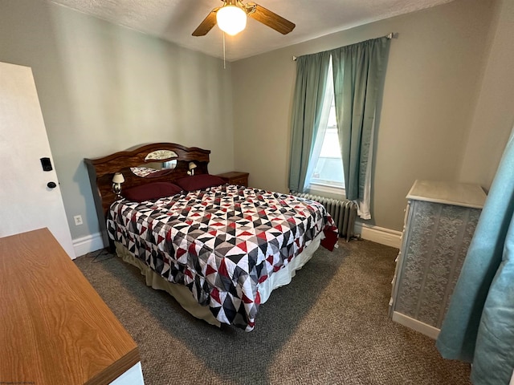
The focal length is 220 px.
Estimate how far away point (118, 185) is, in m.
2.518
